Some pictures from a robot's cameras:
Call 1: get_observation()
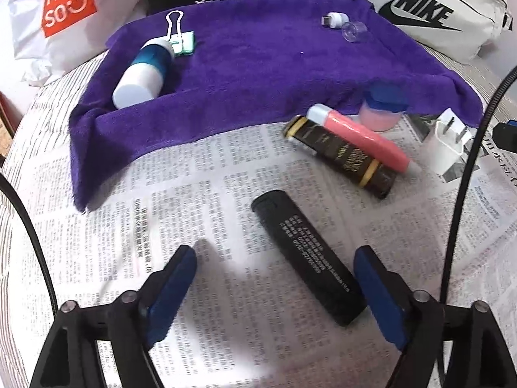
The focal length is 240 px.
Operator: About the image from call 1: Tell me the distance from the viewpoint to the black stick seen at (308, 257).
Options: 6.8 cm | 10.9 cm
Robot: 10.9 cm
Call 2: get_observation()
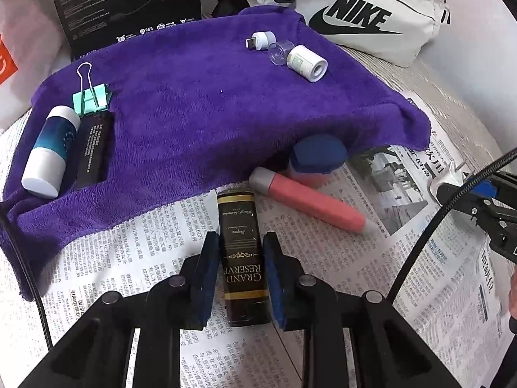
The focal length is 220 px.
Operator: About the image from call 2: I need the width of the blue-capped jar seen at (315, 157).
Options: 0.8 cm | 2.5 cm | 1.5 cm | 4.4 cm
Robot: 2.5 cm
